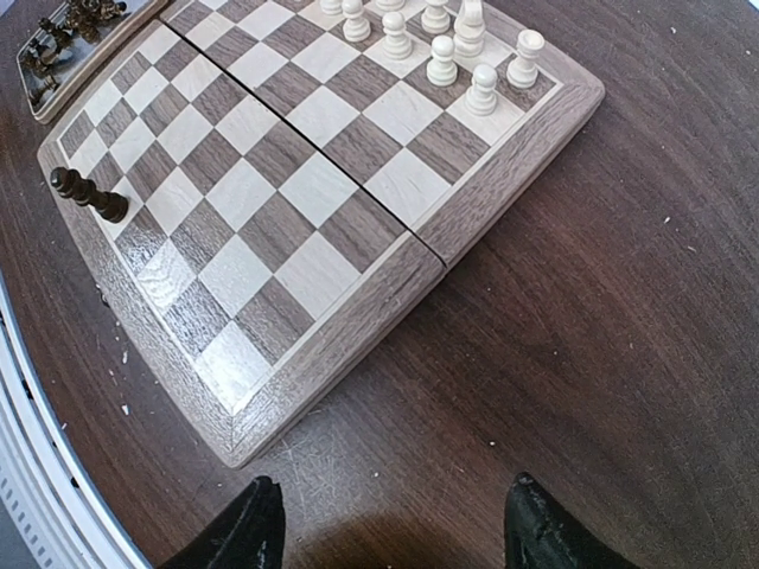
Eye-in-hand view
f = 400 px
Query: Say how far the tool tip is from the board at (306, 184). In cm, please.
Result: About 14.6 centimetres
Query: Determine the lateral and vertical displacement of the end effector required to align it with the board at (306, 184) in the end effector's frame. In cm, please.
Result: 4.0 centimetres left, 5.4 centimetres up
